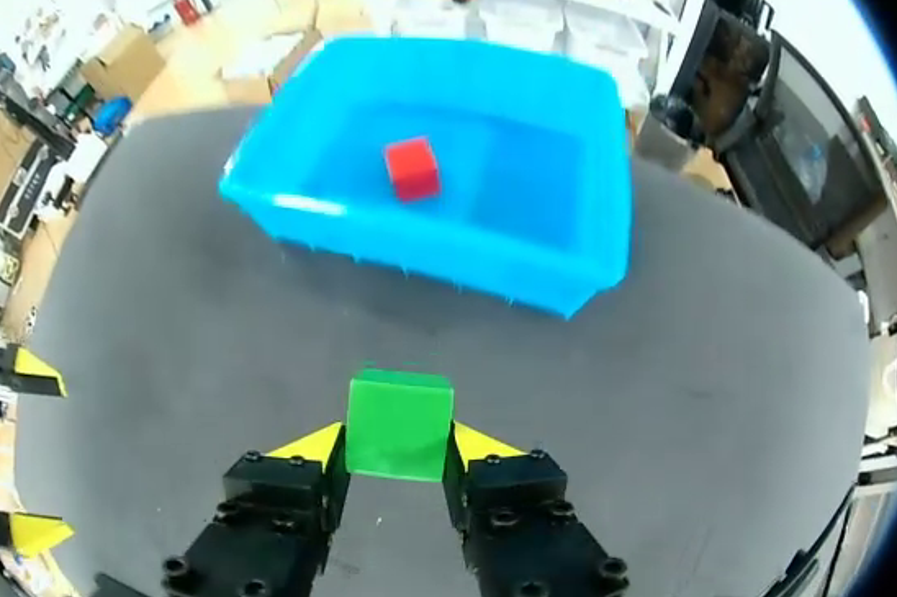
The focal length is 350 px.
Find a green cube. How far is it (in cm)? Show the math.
Position in the image: (398, 424)
Endpoints: (346, 420), (452, 430)
Apparent span = √((452 - 346)² + (430 - 420)²) = 106 px
Physical span ≈ 3.2 cm
Distance = focal length · physical span / apparent span = 350 · 3.2 / 106 = 10.6 cm
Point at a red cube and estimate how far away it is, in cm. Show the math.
Position in the image: (413, 169)
Endpoints: (388, 176), (438, 164)
Apparent span = √((438 - 388)² + (176 - 164)²) = 51 px
Physical span ≈ 3.2 cm
Distance = focal length · physical span / apparent span = 350 · 3.2 / 51 = 22.0 cm
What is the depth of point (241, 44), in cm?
169.3
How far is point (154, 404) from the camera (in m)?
0.21
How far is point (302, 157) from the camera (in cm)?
24.3
